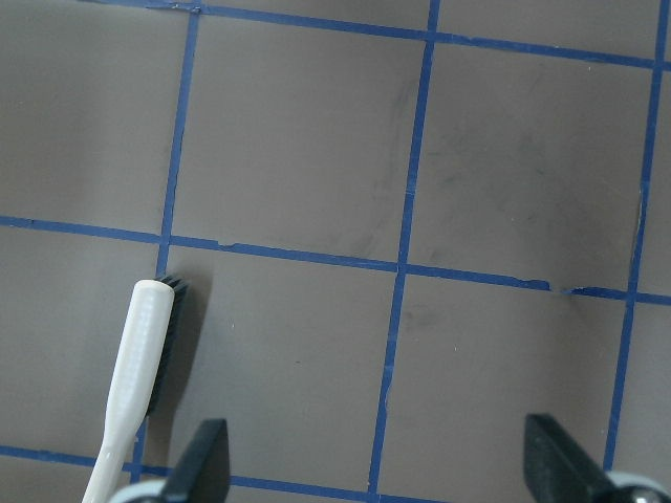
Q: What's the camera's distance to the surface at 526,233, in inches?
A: 19.5 inches
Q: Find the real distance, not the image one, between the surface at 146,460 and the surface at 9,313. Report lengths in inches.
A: 8.2 inches
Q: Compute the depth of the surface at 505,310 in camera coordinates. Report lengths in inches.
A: 19.5 inches
